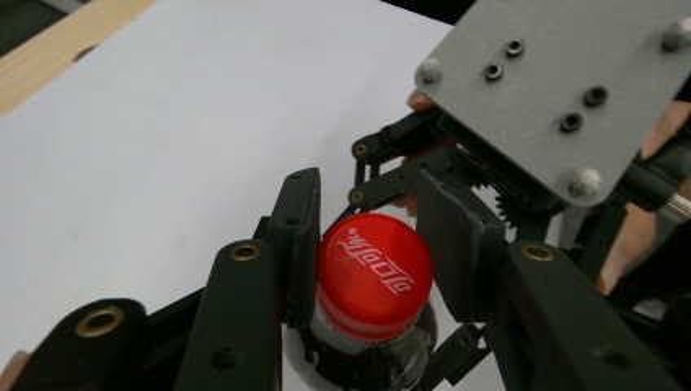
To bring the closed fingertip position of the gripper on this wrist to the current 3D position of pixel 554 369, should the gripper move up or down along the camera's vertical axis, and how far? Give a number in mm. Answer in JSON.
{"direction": "down", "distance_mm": 20}

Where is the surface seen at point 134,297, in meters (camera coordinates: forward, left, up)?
(0.250, 0.150, -0.073)

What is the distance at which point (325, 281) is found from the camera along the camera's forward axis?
9.3 cm

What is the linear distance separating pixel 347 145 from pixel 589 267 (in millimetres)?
235

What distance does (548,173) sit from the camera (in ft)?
0.307

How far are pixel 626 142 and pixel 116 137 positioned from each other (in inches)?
14.14

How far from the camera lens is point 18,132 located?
308 millimetres

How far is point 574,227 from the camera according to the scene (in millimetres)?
136

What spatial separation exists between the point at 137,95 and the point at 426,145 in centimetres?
30.3

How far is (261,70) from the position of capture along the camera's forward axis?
1.223ft

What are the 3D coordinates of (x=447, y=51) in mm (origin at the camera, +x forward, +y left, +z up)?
(105, -31, 43)

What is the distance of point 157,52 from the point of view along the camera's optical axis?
37.1 cm

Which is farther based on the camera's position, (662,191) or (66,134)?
(66,134)

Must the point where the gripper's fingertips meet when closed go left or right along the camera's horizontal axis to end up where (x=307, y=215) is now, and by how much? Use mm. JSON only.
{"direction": "left", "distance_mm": 20}

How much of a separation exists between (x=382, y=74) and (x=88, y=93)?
0.294 metres

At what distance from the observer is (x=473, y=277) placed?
8.3 cm

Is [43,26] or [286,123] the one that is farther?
[43,26]

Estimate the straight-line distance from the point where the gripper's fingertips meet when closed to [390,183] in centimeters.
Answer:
5.5

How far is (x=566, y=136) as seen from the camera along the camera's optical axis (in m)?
0.091

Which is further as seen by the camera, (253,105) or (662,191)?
(253,105)

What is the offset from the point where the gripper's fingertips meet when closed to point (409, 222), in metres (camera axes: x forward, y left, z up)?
(0.200, -0.048, -0.018)

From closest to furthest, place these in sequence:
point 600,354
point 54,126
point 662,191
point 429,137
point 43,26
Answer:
1. point 600,354
2. point 662,191
3. point 429,137
4. point 54,126
5. point 43,26

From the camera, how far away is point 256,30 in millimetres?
405

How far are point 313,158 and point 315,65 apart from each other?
12.4 cm

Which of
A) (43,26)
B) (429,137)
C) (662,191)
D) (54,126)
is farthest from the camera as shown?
(43,26)

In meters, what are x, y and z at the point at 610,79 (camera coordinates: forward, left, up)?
(0.087, -0.066, 0.029)

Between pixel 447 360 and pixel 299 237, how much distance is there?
0.339ft
